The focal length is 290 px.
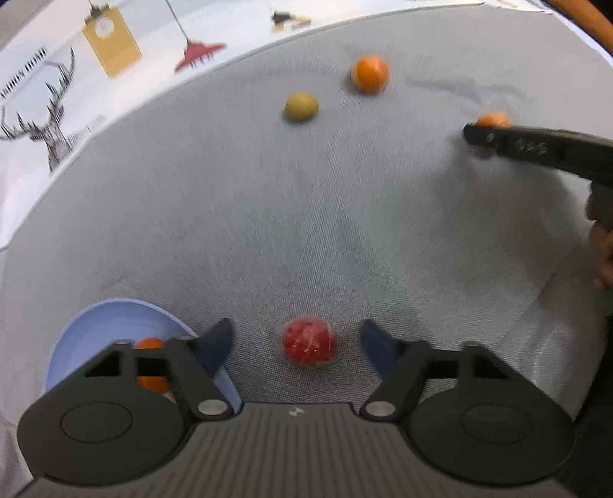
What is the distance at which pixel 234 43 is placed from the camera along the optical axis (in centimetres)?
31.1

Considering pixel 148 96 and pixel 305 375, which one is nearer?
pixel 305 375

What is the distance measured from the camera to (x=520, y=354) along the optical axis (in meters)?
0.14

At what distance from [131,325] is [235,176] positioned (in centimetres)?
14.1

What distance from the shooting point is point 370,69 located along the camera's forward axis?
0.22m

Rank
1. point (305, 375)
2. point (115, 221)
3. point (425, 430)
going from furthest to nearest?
1. point (115, 221)
2. point (305, 375)
3. point (425, 430)

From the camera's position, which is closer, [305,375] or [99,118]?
[305,375]

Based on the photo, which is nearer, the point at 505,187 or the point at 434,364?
the point at 434,364

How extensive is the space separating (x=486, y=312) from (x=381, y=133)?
16.2 centimetres

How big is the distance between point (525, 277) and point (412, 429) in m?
0.17

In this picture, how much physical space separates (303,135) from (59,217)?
29.1cm

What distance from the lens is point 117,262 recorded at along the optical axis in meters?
0.21

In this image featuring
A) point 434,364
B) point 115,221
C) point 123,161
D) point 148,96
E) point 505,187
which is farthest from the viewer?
point 148,96

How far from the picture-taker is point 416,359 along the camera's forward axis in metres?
0.08

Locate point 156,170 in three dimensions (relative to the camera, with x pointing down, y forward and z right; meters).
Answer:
(-0.082, 0.241, -0.137)

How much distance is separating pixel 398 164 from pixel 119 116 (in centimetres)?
34.9

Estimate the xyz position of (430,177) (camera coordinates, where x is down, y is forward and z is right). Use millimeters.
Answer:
(-59, 195, 101)

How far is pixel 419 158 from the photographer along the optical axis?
0.667ft

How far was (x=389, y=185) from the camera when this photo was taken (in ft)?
0.65

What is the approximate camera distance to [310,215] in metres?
0.20

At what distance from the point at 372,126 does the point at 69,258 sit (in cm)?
31.7

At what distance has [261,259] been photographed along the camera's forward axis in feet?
0.63

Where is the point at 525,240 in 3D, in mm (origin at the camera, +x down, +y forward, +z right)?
(-11, 163, 171)
